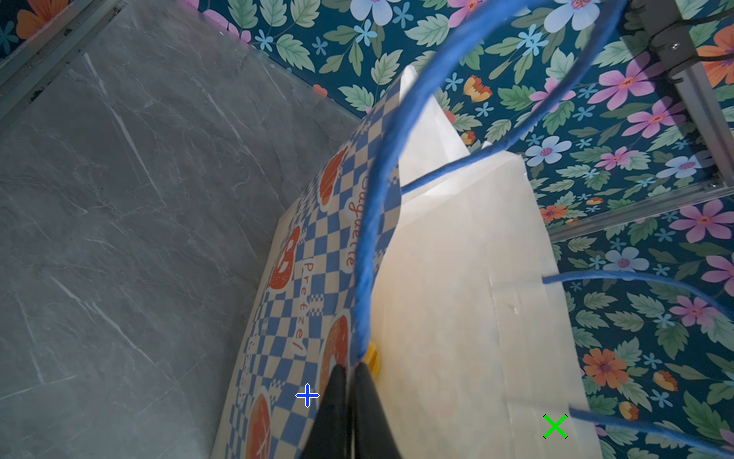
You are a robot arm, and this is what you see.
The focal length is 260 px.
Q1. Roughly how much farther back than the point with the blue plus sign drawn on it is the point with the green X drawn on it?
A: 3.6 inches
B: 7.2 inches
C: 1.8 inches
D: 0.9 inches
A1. C

